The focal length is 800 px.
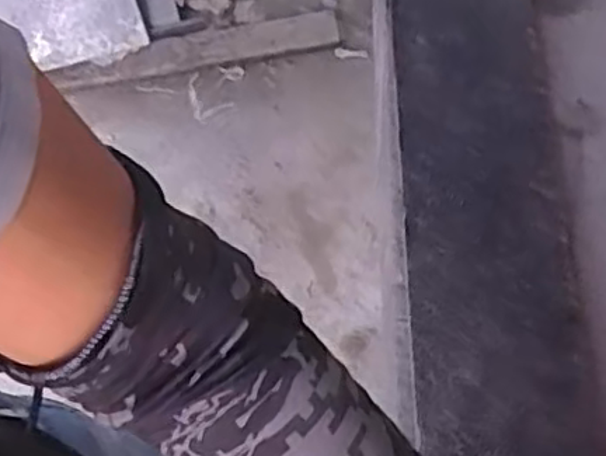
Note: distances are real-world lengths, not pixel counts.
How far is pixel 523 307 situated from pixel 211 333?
383mm

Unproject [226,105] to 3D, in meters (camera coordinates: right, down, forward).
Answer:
(-0.162, -0.262, 1.797)

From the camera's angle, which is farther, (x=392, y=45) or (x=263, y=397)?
(x=392, y=45)

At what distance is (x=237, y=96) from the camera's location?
5.944 ft

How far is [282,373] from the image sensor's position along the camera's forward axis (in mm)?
308

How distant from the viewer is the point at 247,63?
1822mm

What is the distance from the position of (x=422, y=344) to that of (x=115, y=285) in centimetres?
38.1

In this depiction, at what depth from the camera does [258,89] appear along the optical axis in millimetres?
1821

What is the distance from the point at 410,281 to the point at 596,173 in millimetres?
199

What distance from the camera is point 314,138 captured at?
1759 mm

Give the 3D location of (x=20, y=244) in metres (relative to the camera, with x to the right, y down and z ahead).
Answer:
(-0.083, 0.006, 0.247)

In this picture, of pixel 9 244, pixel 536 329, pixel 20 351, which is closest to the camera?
pixel 9 244

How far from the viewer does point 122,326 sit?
26.5cm

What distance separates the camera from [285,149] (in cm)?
172.6

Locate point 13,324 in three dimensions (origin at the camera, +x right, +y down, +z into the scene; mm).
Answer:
(-94, 32, 271)

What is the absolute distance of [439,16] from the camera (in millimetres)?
814

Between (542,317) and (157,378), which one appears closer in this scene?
(157,378)

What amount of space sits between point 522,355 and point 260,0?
5.106 feet

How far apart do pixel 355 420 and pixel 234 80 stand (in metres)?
1.545

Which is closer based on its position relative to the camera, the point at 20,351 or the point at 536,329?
the point at 20,351

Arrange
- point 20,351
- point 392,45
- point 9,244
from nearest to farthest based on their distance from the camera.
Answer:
point 9,244 → point 20,351 → point 392,45

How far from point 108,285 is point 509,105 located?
53.1cm

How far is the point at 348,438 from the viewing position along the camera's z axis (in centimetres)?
32.4
